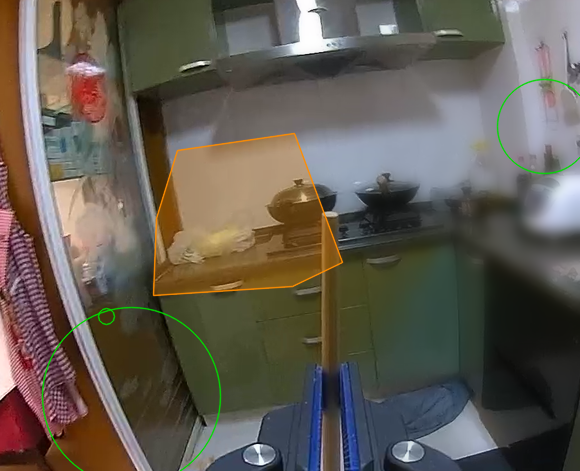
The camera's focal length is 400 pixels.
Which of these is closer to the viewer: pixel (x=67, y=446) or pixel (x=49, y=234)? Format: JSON {"value": "pixel (x=49, y=234)"}
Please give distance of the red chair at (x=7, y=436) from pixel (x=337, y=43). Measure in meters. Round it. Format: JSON {"value_m": 2.1}
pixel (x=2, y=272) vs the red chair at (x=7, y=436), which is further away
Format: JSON {"value": "red chair at (x=7, y=436)"}
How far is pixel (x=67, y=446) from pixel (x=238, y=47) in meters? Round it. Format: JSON {"value_m": 2.3}
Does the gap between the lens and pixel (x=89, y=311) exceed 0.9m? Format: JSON {"value": true}
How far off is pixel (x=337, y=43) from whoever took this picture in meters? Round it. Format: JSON {"value_m": 1.5}
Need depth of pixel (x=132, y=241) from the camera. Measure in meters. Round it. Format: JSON {"value_m": 1.6}
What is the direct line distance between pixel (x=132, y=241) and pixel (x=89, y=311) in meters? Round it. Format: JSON {"value_m": 0.5}
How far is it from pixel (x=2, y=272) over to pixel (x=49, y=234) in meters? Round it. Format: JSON {"value_m": 0.2}
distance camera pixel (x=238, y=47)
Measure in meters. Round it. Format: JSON {"value_m": 2.0}
